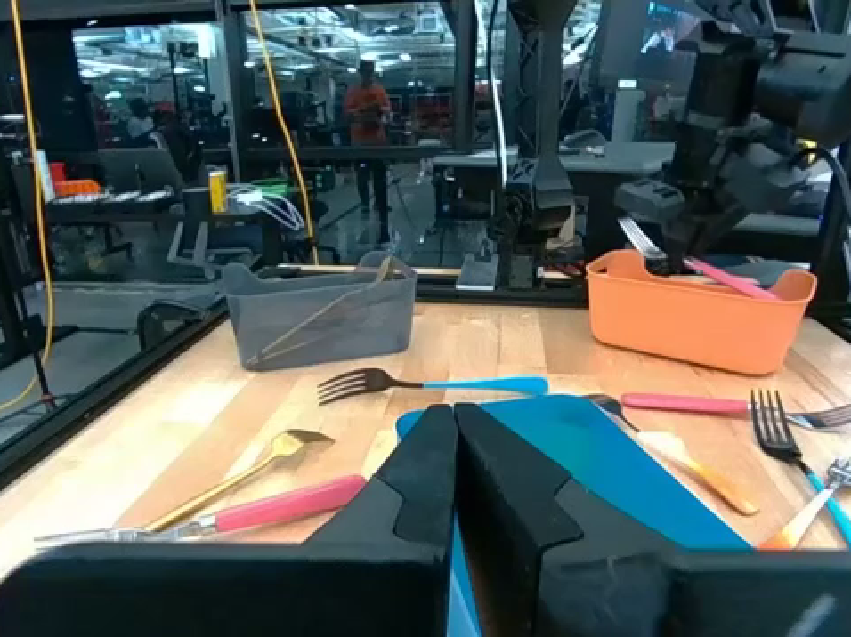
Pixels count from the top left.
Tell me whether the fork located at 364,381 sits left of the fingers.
yes
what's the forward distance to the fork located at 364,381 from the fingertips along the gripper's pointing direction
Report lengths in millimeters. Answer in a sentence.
The along-axis distance from the fingertips to the fork located at 364,381 works out to 380 mm.
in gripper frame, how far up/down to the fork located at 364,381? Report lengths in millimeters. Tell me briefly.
It's 170 mm down.
